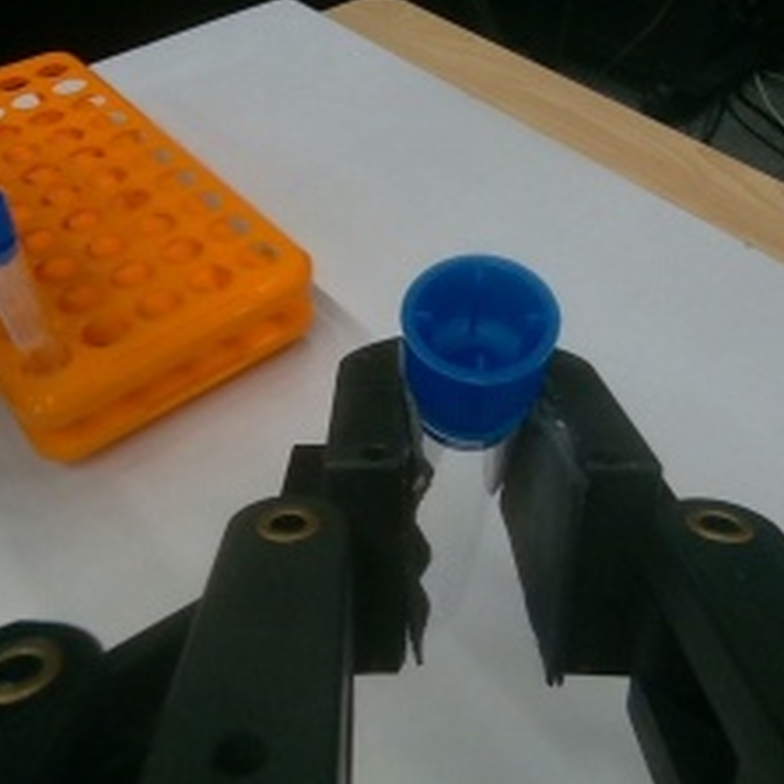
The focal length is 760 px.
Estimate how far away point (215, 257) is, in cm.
30.7
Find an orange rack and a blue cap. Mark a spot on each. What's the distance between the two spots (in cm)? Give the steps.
Orange rack: at (169, 278), depth ≈ 29.9 cm
Blue cap: at (481, 309), depth ≈ 8.5 cm
Gap in the image plane ≈ 9.9 cm
Depth gap = 29.9 − 8.5 = 21.4 cm
Distance = √(gap in the image plane² + depth gap²) = √(9.9² + 21.4²) = 23.6 cm
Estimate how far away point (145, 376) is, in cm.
27.6
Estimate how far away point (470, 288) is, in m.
0.083
